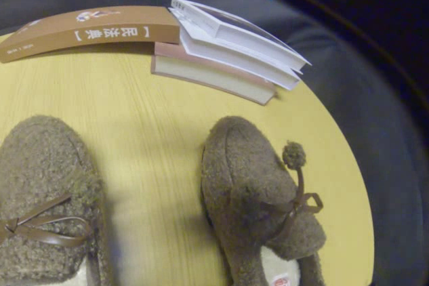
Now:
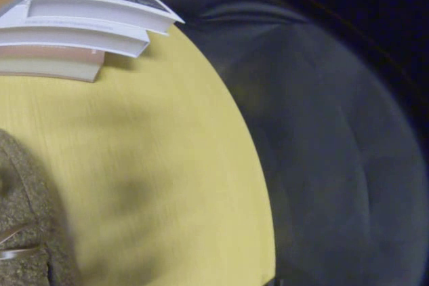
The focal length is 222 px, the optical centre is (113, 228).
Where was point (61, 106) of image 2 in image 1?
[258, 122]
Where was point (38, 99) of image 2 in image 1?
[241, 113]
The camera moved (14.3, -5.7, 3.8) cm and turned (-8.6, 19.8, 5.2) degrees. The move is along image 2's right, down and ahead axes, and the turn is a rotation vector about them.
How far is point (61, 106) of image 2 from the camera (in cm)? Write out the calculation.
Match in image 1: (258, 122)
Lens distortion: too large to triangulate
Depth: about 18.8 cm
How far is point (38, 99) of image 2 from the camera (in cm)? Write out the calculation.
Match in image 1: (241, 113)
Lens distortion: too large to triangulate
Depth: about 18.0 cm
